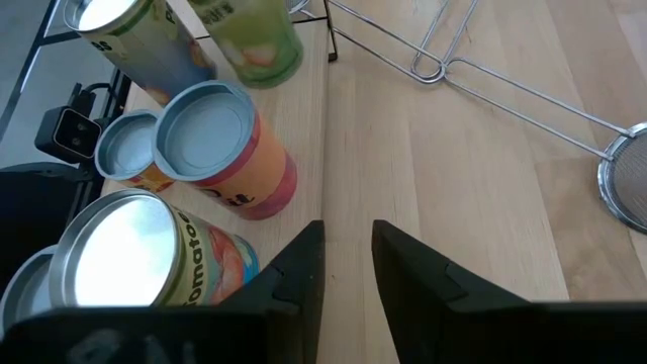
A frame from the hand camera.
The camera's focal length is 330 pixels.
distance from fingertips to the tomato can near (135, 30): 8.8 in
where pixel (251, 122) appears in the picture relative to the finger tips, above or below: above
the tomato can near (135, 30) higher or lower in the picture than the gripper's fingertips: higher
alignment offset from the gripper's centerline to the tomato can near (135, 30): 5.6 in to the left, then 3.0 in up
